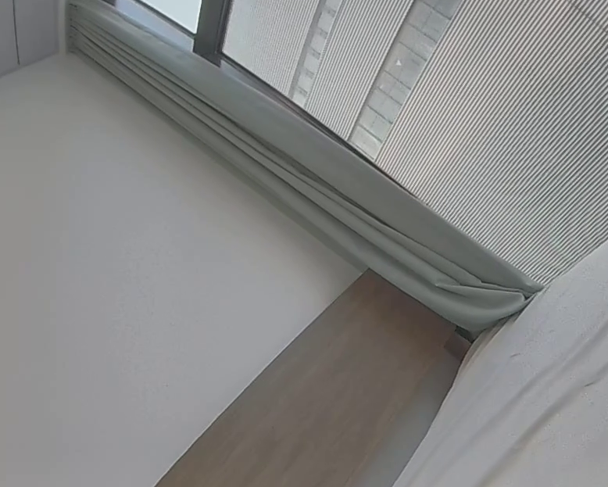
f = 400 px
[request] Estimate the distance from the camera to the point at (x=162, y=33). Measure in centimetres. Tell me briefly.
[reply] Close to 173.3 cm.
[request] Which lies at the greater depth: the point at (x=588, y=343) or the point at (x=261, y=363)? Tell me briefly.
[reply] The point at (x=261, y=363) lies farther out.
[request] Which one is closer up, the point at (x=352, y=413) or the point at (x=184, y=17)? Tell me briefly.
[reply] It looks like the point at (x=352, y=413) is nearer.
[request] I'm wondering how far the point at (x=261, y=363) is from the point at (x=588, y=343). Measure in centimetres. Tell me briefly.
[reply] roughly 90.6 cm
[request] Report the depth value at the point at (x=493, y=173). Measure in centimetres. Tell me briefly.
[reply] Around 115.2 cm.
[request] distance from camera to the point at (x=312, y=92) (centimetres)? Tell me briefly.
[reply] Around 148.0 cm.
[request] If I drew a straight line from the point at (x=162, y=33) to the point at (x=184, y=17), how long would it be (centimetres)? Tell me briefly.
[reply] Straight line: 16.0 cm.
